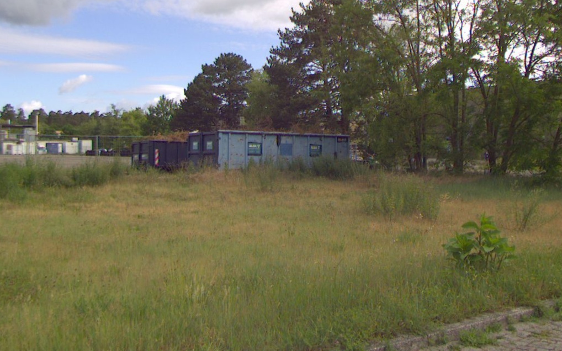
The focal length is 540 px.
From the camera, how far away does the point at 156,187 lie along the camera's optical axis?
1512 cm

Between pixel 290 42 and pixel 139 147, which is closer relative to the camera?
pixel 139 147

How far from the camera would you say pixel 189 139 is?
21.4 m

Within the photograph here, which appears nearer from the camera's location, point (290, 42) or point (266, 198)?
point (266, 198)

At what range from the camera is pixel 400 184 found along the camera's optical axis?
1220cm

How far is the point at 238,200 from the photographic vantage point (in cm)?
1364

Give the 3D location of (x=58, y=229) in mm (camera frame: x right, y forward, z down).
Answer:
(-3691, 8972, 853)

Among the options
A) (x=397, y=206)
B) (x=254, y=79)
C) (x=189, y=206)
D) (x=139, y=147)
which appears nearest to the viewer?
(x=397, y=206)

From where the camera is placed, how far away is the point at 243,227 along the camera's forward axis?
9365 mm

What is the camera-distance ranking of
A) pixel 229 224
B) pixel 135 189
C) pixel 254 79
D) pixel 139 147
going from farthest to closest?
1. pixel 254 79
2. pixel 139 147
3. pixel 135 189
4. pixel 229 224

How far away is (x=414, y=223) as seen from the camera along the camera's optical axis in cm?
887

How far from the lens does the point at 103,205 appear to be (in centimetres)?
1247

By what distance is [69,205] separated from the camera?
40.4 ft

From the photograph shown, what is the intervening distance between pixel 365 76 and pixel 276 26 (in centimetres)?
4339

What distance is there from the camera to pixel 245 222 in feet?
33.0

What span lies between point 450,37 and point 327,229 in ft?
47.9

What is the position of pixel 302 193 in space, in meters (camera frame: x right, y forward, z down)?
(0.57, 14.50, 0.47)

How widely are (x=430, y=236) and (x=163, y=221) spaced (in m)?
4.83

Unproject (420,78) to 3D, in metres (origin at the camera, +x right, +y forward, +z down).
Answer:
(5.27, 20.60, -3.55)

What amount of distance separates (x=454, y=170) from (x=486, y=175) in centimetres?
188

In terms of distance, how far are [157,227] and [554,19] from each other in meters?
15.6

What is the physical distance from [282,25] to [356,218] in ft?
173

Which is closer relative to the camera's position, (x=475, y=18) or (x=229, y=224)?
(x=229, y=224)
